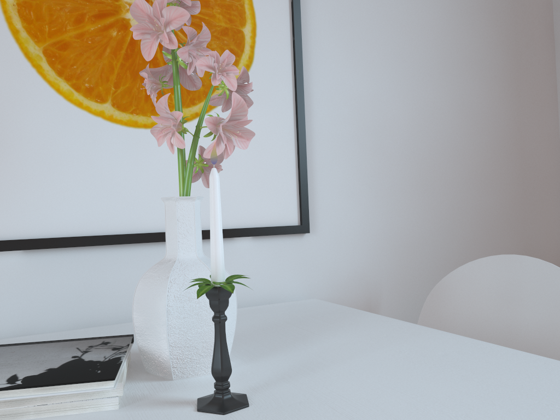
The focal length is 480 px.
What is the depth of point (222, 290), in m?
0.511
